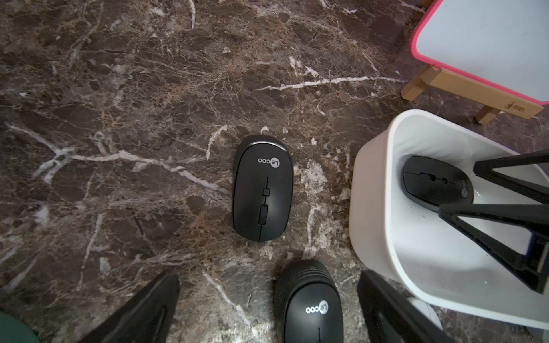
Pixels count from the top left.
Question: Quick check: width of the black mouse at (264, 169), in inches? Tell me briefly.
Answer: About 2.1 inches across.

Question: Camera-to-black mouse at (264, 169) range, in inches? Tell me briefly.
Answer: 6.9 inches, roughly.

